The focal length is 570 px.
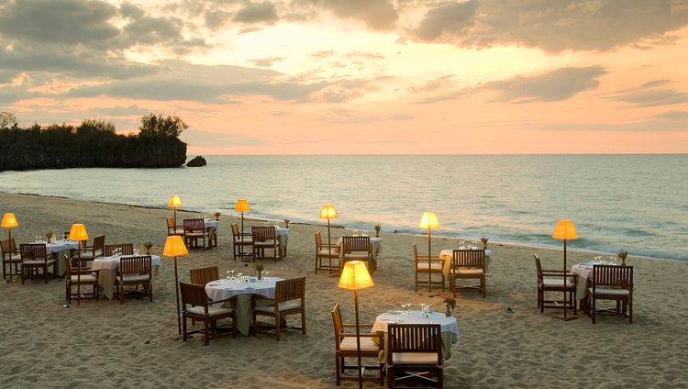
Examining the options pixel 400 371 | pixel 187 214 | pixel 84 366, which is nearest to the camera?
pixel 400 371

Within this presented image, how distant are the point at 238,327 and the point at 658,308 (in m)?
8.92

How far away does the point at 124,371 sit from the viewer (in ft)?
27.7

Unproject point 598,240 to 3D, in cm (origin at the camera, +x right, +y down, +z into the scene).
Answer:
(1452, 264, 3278)

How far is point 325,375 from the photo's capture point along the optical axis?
8.24 meters

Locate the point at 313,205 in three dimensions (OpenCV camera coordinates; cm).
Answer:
(-302, 113, 5656)

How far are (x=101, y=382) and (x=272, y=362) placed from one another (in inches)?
95.6

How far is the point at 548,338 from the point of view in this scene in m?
10.1

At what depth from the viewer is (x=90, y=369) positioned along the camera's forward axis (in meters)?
8.49

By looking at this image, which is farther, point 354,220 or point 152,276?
point 354,220

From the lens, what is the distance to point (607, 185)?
79375 mm

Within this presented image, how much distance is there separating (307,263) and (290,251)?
2.61 metres

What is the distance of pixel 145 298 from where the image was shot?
13.2 metres

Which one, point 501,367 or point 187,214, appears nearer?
point 501,367

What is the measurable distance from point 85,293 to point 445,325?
9552mm

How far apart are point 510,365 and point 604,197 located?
59287 mm

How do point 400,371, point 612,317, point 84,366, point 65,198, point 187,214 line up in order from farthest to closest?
point 65,198 → point 187,214 → point 612,317 → point 84,366 → point 400,371

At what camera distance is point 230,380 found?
805cm

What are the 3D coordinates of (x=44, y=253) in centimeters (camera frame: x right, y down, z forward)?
(-773, 153, 1484)

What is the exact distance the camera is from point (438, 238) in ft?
91.4

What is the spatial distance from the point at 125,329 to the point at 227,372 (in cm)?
330

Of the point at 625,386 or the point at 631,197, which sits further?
the point at 631,197

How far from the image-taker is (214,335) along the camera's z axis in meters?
10.1
